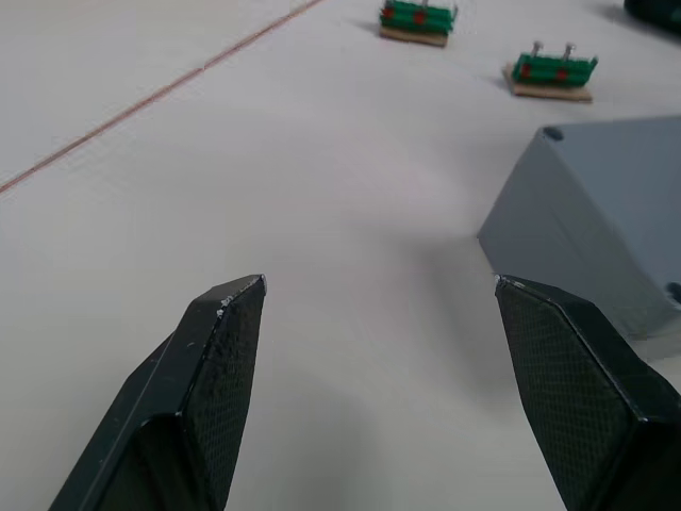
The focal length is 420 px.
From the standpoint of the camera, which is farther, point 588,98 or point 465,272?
point 588,98

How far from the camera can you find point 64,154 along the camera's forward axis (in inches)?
7.29

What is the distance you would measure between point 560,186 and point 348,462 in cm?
10.6

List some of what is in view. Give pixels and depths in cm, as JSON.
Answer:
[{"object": "box", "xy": [596, 235], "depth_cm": 12.2}]

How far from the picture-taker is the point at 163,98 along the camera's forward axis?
0.213 meters

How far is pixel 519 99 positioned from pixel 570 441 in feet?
0.745

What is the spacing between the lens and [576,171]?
12.9cm

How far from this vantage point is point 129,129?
0.197 meters

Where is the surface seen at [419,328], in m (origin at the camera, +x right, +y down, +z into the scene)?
(0.028, 0.026, 0.150)

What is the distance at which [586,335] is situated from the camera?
0.222 feet

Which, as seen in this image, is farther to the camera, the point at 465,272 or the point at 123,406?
the point at 465,272

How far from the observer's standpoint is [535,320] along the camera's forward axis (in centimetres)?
8.2

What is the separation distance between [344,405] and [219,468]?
0.208 feet

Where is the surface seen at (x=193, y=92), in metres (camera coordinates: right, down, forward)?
(-0.078, -0.085, 0.218)

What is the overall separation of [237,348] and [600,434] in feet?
0.198

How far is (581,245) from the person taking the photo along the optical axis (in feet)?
0.420

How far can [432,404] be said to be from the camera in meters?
0.129
